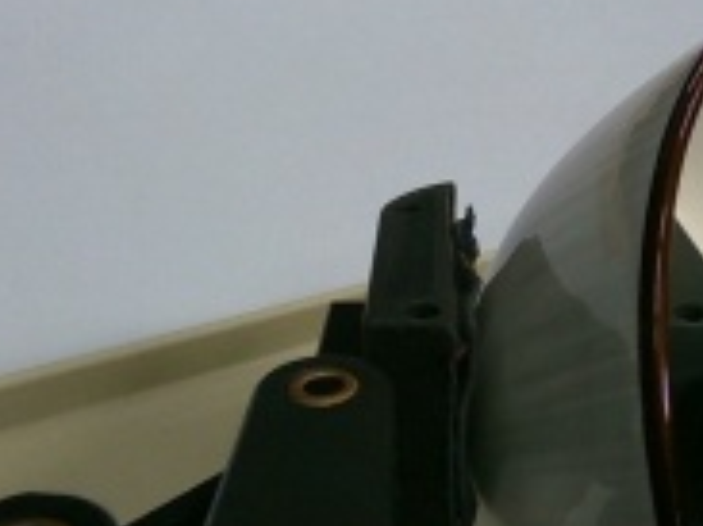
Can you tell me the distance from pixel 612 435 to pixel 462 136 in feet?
0.820

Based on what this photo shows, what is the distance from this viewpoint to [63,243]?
22.6cm

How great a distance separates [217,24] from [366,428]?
0.843 ft

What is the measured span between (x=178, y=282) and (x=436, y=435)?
0.161m

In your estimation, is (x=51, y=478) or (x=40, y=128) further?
(x=40, y=128)

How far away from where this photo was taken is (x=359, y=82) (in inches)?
12.08

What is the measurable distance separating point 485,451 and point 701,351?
0.024 meters

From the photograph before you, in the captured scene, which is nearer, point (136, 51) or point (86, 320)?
point (86, 320)

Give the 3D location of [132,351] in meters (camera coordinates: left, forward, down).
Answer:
(0.050, 0.200, 0.020)

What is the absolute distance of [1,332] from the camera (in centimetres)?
20.7

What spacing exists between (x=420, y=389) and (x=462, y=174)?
22.4 centimetres

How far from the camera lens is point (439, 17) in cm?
35.3

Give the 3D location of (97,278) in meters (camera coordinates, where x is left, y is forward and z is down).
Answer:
(0.064, 0.223, 0.004)

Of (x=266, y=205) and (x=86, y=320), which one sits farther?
(x=266, y=205)

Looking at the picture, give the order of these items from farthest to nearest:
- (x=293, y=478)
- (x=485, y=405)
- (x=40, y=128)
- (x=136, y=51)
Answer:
1. (x=136, y=51)
2. (x=40, y=128)
3. (x=485, y=405)
4. (x=293, y=478)

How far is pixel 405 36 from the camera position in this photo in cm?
33.5

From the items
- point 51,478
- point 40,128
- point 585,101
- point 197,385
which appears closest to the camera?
point 51,478

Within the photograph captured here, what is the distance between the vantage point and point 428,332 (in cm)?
7.8

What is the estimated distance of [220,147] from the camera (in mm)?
265

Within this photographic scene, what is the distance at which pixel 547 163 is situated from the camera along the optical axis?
1.039 feet

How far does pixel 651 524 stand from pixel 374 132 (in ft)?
0.790

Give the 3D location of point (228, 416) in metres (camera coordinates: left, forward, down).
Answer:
(0.029, 0.207, 0.037)

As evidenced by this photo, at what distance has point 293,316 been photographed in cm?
22.2
